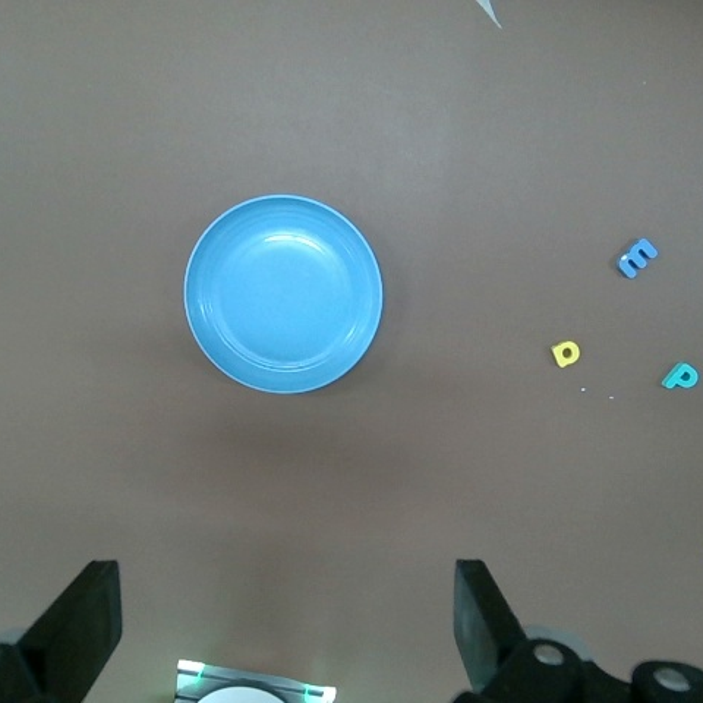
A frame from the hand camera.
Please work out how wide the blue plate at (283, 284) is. 7.7 inches.
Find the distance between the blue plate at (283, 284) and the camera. 22.7 inches.
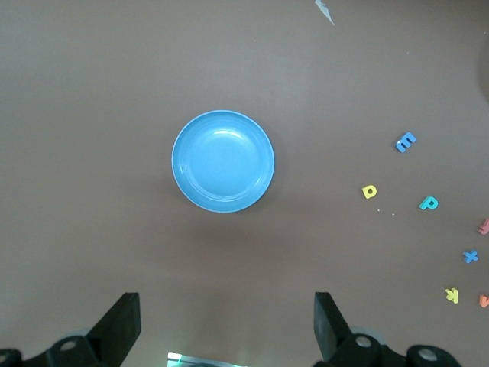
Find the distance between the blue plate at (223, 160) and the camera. 23.0 inches.
